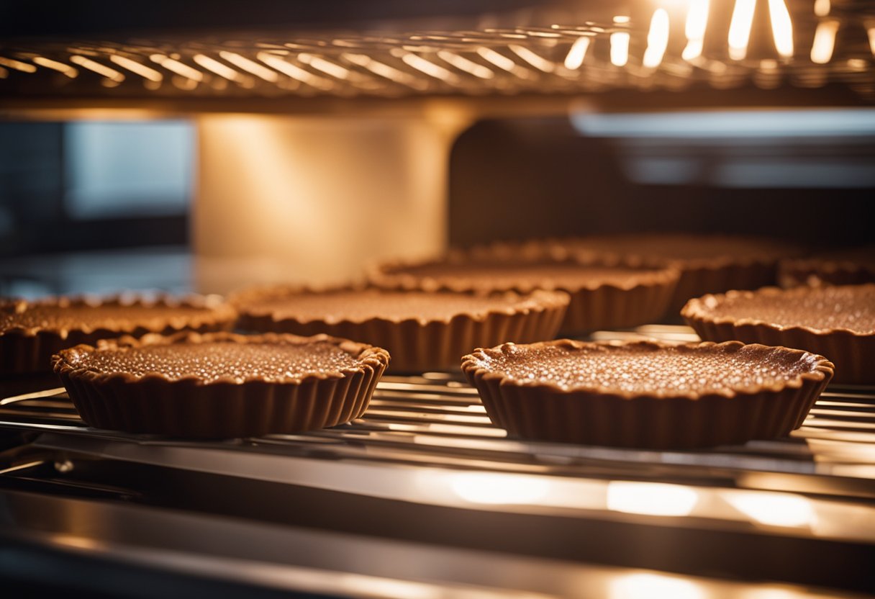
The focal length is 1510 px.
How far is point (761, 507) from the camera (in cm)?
40.4
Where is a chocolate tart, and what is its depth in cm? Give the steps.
Position in the image: (646, 392)
Endpoints: (470, 381), (819, 392)
Apparent size = sqrt((819 - 470)**2 + (392 - 381)**2) = 349 px
Physical size ~ 10.4 cm
Depth = focal length * physical size / apparent size = 1510 * 10.4 / 349 = 45.0 cm
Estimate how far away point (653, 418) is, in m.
0.43
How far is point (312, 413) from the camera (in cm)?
46.9
